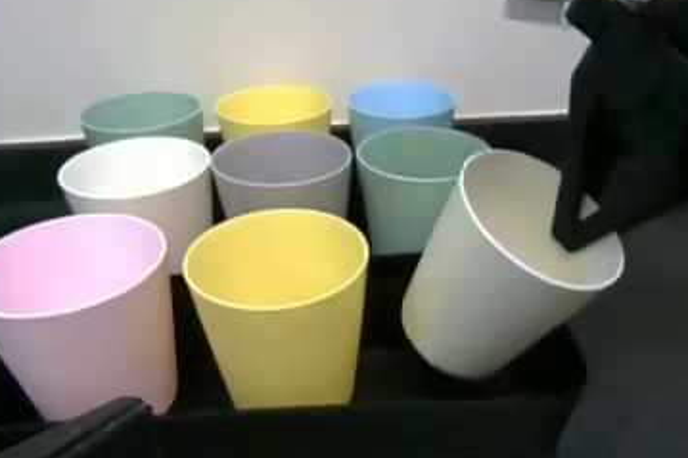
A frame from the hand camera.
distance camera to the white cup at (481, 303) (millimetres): 245
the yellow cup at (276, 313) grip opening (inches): 2.5
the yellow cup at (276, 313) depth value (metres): 0.229
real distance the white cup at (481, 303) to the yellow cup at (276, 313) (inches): 3.1
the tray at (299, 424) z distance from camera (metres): 0.258
